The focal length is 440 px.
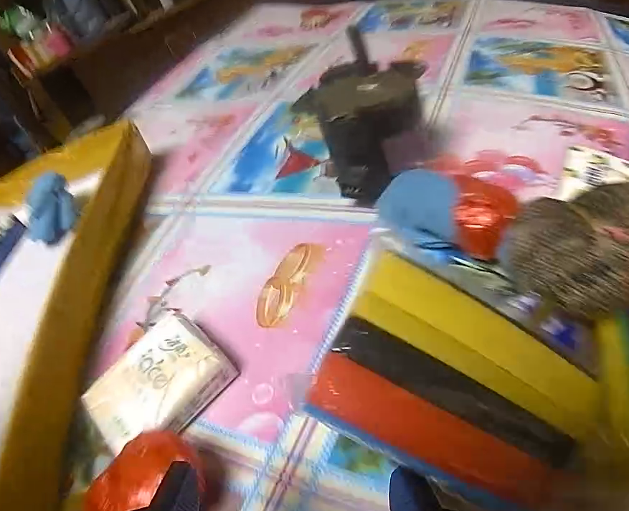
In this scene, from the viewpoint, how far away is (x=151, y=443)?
14.4cm

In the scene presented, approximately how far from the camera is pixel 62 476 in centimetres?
17.7

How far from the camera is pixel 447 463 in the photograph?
100 mm

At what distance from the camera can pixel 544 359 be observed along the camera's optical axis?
0.367 ft

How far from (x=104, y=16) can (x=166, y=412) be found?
1.75 meters

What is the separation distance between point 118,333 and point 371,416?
184 mm

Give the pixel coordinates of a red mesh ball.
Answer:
(138,492)

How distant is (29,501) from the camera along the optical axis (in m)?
0.15

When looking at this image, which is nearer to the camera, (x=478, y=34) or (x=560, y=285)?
(x=560, y=285)

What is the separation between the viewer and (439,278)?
125mm

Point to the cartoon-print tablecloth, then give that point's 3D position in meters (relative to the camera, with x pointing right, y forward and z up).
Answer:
(226,234), at (-0.053, 0.266, 0.014)

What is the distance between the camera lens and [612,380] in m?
0.11

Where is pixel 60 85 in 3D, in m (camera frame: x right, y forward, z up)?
(-1.194, 1.793, 0.905)

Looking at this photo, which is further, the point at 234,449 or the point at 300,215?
the point at 300,215

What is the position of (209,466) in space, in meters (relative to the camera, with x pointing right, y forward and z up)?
(-0.044, 0.163, -0.086)

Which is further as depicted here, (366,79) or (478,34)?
(478,34)

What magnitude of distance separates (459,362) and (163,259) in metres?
0.21

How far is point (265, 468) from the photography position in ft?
0.52

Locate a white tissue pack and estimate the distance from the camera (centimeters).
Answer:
[163,380], 17.8 centimeters

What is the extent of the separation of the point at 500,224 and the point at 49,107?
2.27m
